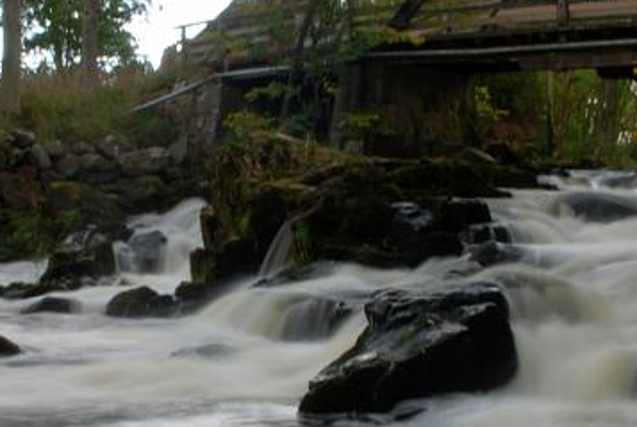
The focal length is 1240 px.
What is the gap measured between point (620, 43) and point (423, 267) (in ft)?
25.0

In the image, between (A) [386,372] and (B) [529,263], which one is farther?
(B) [529,263]

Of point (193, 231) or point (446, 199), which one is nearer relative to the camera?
point (446, 199)

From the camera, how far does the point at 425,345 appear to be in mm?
8949

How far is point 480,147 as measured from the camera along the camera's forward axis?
24082 mm

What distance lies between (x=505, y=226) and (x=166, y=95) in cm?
1286

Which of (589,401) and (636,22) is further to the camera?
(636,22)

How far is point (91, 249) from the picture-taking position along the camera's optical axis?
17921 millimetres

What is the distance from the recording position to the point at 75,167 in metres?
22.6

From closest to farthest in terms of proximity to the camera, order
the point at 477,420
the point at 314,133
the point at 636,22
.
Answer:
the point at 477,420 → the point at 636,22 → the point at 314,133

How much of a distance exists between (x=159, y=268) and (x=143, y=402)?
9.66 meters

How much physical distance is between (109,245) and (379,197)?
5.17 metres

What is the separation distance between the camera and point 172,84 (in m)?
26.7

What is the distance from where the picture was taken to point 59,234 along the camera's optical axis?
21.3 metres

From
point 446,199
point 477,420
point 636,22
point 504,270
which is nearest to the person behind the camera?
point 477,420

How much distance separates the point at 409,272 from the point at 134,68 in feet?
57.1

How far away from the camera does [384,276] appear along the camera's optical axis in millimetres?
13402

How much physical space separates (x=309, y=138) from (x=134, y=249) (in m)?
3.29

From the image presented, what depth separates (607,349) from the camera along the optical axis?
31.7 feet

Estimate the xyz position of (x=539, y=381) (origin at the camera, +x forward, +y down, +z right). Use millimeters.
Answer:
(9223, 1254, 1652)

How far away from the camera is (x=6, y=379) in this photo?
10.4 metres

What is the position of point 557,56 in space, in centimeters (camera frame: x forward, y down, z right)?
(2072, -259, 396)

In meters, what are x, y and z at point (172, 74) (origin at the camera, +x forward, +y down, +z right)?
(27.09, -3.03, -3.20)
